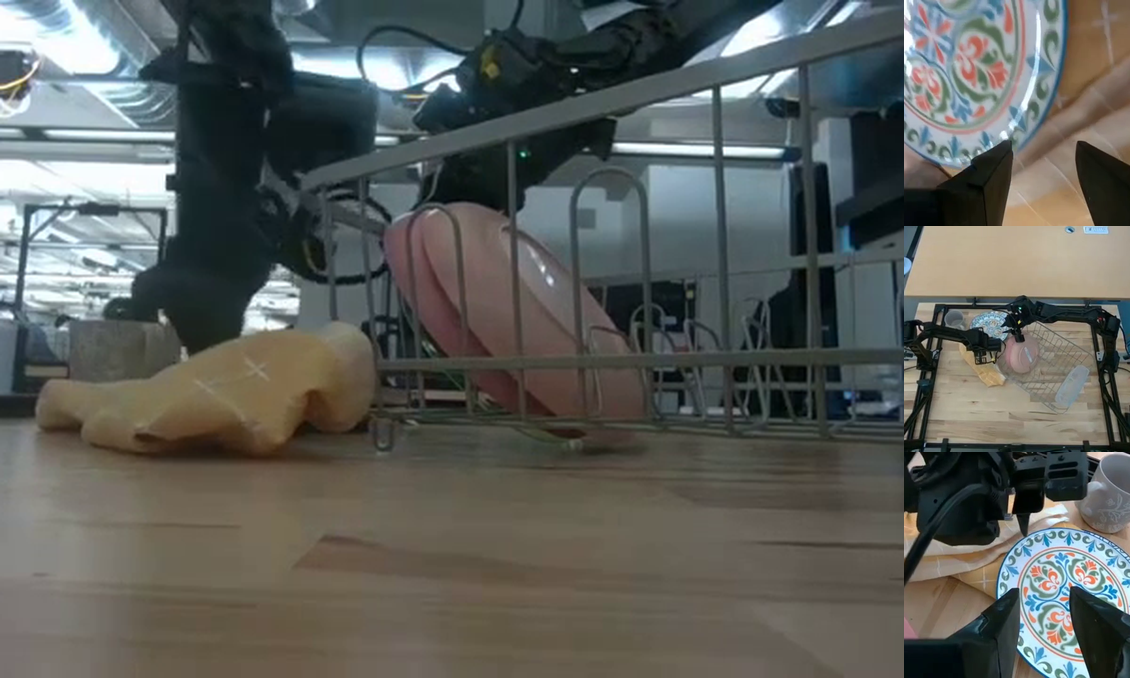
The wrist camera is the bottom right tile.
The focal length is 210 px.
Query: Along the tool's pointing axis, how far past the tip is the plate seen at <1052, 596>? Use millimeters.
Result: Approximately 130 mm
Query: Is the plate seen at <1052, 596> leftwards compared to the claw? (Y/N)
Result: N
